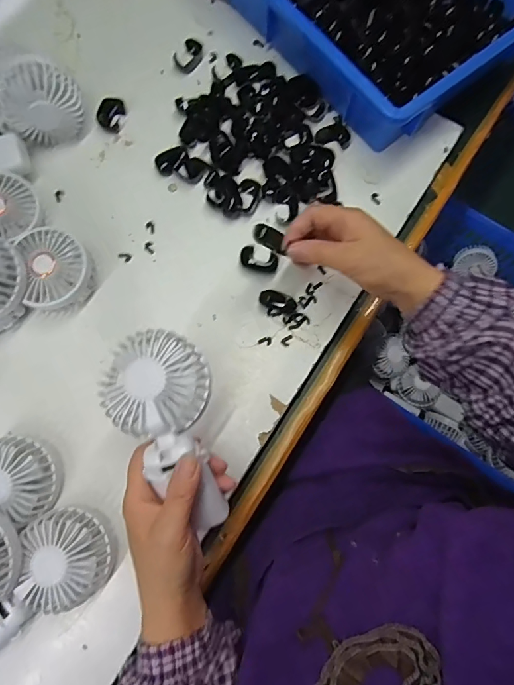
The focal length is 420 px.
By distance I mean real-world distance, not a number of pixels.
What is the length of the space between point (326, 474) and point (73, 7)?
719 millimetres

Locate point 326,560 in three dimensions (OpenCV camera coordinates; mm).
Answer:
(62, 195, 378)

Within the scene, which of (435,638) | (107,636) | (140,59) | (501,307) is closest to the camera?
(435,638)

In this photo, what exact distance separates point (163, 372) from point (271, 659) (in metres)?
0.22

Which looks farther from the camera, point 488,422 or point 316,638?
point 488,422

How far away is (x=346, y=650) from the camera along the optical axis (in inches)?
10.17

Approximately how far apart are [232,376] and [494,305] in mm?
261

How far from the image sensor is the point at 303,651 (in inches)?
11.66

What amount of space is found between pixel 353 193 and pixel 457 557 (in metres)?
0.40

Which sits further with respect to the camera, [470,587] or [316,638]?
[316,638]

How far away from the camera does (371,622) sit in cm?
27.9

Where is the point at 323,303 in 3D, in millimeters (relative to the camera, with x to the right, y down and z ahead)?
(75, -44, 477)

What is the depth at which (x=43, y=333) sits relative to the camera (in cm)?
47.1

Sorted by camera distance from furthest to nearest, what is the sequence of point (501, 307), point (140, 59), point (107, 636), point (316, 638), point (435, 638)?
1. point (140, 59)
2. point (107, 636)
3. point (501, 307)
4. point (316, 638)
5. point (435, 638)

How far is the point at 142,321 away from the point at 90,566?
0.25 m

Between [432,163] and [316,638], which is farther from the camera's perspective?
[432,163]

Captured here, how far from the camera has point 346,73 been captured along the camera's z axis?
0.46 metres

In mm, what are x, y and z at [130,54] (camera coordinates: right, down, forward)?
(-171, -388, 570)

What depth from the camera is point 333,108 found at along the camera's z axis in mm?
531

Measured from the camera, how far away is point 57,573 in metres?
0.37

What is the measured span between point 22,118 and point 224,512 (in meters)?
0.47

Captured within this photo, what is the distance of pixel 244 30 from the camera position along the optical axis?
56.7 cm

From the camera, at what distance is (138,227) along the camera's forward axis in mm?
500
